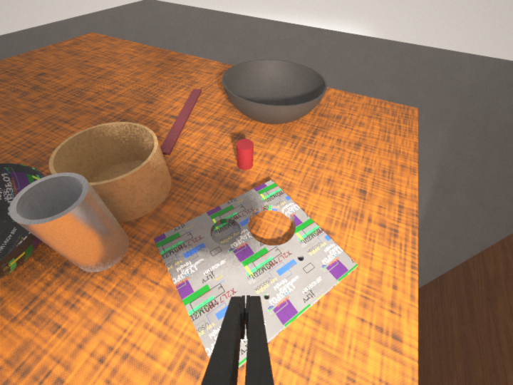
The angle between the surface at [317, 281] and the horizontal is 0°.
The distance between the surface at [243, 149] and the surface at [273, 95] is 21.8 cm.
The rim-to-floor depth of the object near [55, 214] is 8.5 cm.
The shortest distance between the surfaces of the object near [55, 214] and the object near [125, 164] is 0.7 cm.
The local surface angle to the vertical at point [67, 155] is 0°.
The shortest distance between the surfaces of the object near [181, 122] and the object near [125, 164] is 1.8 cm.
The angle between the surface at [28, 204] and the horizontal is 90°.
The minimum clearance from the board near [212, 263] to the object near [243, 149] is 4.1 cm.
